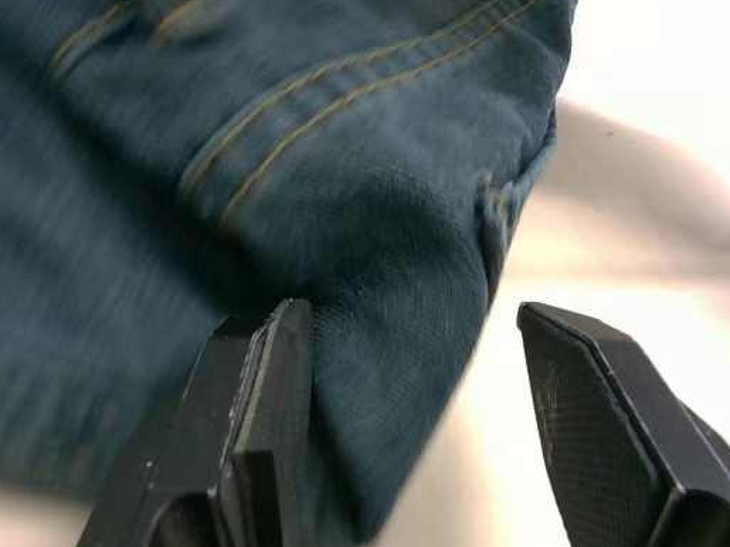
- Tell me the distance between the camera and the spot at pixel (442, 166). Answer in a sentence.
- The image puts the spot at pixel (442, 166) at a depth of 113 millimetres.
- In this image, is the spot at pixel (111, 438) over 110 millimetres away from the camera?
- No
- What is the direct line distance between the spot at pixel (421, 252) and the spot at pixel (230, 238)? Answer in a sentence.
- distance from the spot at pixel (421, 252) to the spot at pixel (230, 238) is roughly 33 millimetres
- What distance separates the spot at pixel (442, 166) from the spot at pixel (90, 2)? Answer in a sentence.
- The distance separating the spot at pixel (442, 166) and the spot at pixel (90, 2) is roughly 68 millimetres.
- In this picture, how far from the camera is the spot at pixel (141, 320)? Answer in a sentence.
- The spot at pixel (141, 320) is at a depth of 91 millimetres.
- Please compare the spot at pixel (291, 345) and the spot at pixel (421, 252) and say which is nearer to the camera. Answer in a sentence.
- Measured from the camera, the closer of the spot at pixel (291, 345) and the spot at pixel (421, 252) is the spot at pixel (291, 345).
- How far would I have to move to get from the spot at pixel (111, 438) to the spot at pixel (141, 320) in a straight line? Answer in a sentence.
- Going straight from the spot at pixel (111, 438) to the spot at pixel (141, 320) covers 19 millimetres.
